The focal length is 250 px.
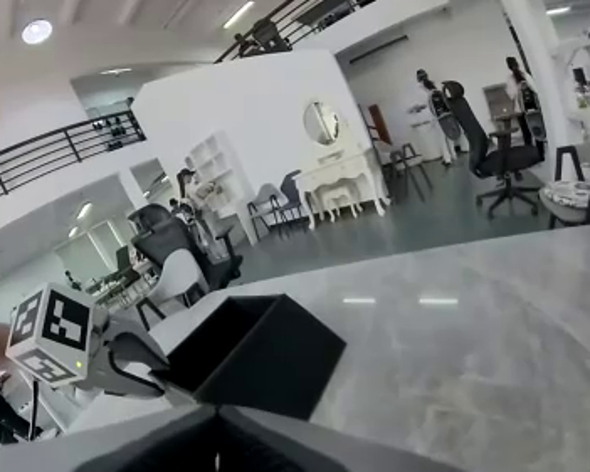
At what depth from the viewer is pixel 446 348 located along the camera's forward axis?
304 millimetres

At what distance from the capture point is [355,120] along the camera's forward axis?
329.3 centimetres

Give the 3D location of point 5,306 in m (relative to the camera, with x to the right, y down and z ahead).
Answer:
(-7.053, 1.495, 3.489)

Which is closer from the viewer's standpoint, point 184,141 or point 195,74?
point 195,74

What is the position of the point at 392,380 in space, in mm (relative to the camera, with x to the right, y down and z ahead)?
(128, 169, 286)

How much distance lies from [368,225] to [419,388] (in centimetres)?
294.1

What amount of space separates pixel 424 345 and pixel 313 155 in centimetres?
359.9

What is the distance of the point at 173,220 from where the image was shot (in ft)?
4.915

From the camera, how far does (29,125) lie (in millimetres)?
3071

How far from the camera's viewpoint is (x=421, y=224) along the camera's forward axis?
263.5cm

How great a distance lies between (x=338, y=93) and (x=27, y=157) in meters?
5.261

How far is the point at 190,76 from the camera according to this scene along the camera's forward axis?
3.841 metres

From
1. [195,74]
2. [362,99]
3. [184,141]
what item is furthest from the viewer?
[362,99]

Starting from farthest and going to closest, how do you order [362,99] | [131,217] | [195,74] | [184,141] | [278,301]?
[362,99], [184,141], [195,74], [131,217], [278,301]

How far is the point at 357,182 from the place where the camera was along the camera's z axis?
137.62 inches

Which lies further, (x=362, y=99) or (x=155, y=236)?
(x=362, y=99)

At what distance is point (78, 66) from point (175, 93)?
2819mm

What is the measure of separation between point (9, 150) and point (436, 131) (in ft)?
25.834

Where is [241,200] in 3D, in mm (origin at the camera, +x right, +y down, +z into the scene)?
(-883, -612, 4262)

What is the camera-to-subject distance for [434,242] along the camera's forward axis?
2.189 meters

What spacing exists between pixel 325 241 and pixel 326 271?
2.583 metres

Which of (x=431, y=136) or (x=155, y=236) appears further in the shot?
(x=431, y=136)

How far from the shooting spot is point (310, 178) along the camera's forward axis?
3500mm
